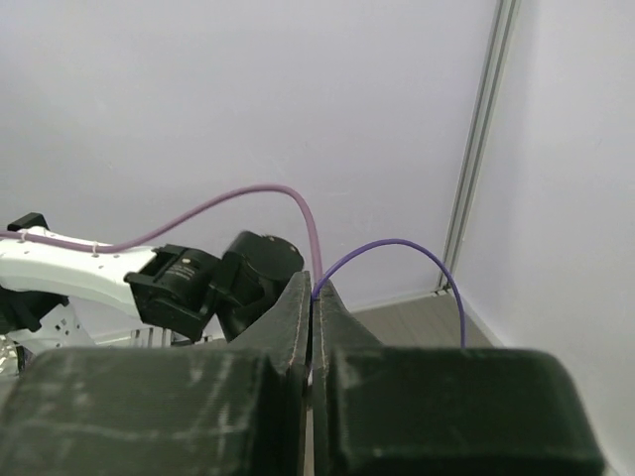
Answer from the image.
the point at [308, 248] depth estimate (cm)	90.8
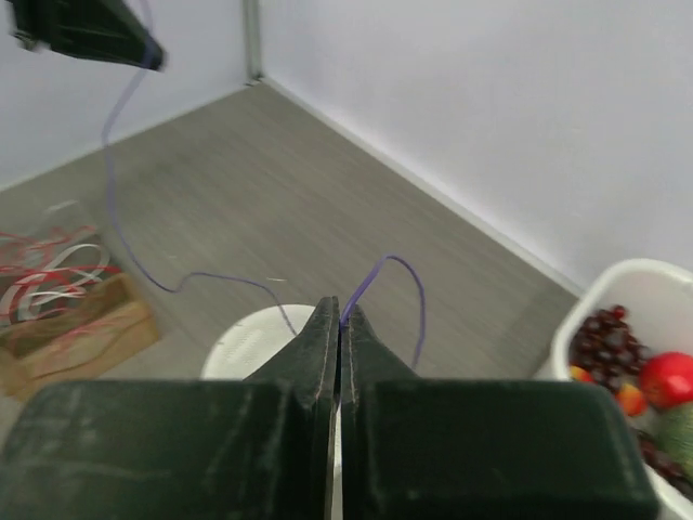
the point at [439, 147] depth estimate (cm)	75.4
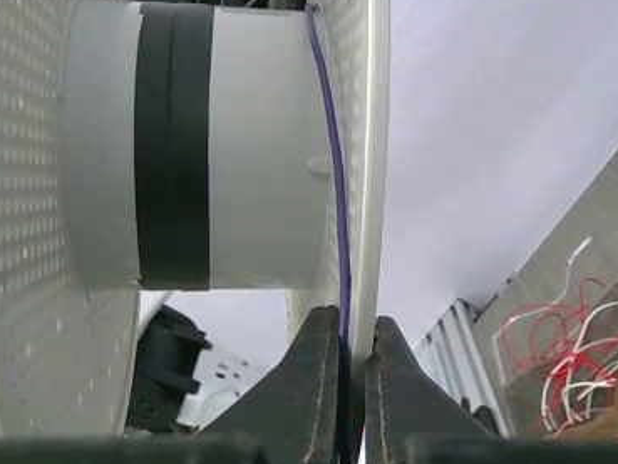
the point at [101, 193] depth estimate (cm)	16.6
